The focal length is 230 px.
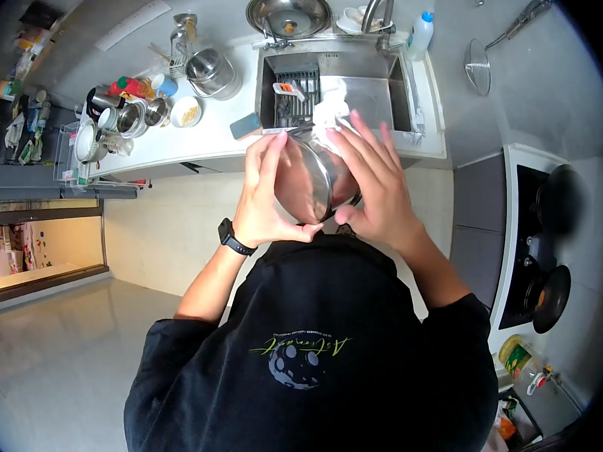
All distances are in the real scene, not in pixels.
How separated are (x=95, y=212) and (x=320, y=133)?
2573 mm

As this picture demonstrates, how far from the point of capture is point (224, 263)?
1.136 ft

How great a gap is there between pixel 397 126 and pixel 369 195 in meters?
0.831

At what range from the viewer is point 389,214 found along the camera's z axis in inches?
10.30

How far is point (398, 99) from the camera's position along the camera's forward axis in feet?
2.863

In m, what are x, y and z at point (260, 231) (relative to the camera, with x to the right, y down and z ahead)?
(-0.056, 0.008, 0.319)

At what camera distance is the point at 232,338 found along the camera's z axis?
265mm

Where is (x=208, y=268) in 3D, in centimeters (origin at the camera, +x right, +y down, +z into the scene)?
(-15.3, 7.0, 35.8)

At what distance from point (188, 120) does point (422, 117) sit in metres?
0.888

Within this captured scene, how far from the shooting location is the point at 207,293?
344mm

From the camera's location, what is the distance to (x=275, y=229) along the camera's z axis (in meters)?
0.313

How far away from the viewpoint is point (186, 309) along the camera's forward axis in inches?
13.73

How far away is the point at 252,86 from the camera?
0.767 meters

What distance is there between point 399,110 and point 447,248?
1015 millimetres

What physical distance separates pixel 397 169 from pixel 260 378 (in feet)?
0.952

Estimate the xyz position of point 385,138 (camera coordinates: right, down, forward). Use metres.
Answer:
(0.111, -0.112, 0.273)

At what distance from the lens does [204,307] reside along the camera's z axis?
0.346m
